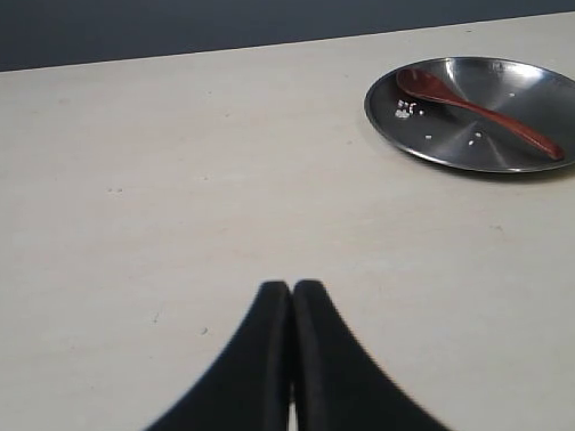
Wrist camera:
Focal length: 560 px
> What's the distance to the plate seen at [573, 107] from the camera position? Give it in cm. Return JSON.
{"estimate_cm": 47.9}
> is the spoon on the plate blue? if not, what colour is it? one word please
red
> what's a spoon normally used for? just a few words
eating, stirring or serving food
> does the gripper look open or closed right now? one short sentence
the gripper looks closed.
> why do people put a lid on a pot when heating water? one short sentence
a lid keeps the heat in so the water boils faster.
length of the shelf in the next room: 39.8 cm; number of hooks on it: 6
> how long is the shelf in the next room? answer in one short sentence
the shelf in the next room is 39.8 cm long.
